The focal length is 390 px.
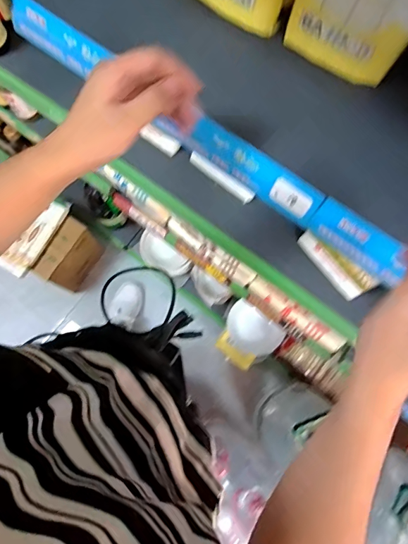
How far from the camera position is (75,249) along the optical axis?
49.39 inches

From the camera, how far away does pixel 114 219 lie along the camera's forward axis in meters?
1.291

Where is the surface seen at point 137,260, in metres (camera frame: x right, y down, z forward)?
(-0.237, -0.041, 1.385)

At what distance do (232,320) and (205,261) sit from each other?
31.0 centimetres

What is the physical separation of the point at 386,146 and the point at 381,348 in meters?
0.330

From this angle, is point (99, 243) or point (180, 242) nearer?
point (180, 242)

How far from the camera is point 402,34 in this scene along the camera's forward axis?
0.385 m

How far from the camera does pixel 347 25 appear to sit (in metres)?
0.398

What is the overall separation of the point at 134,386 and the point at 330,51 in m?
0.426

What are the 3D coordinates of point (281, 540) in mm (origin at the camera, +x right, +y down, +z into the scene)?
(64, 223, 331)

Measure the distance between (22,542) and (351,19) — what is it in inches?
19.22

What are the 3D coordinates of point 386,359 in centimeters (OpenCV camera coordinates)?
(13.0, 6.3, 28.6)

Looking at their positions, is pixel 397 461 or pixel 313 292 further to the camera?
pixel 397 461

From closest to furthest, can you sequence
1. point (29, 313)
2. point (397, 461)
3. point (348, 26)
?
1. point (348, 26)
2. point (397, 461)
3. point (29, 313)

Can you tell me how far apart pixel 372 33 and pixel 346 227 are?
0.628 ft

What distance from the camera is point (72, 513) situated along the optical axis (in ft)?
0.749

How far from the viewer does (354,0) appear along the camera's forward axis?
37.9cm

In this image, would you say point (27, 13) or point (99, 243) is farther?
point (99, 243)

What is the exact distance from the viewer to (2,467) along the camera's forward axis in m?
0.221

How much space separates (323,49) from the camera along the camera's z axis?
43.1cm

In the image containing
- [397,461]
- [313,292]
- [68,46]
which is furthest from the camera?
[397,461]

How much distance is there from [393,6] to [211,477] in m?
0.526

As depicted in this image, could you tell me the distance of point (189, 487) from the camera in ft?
1.419
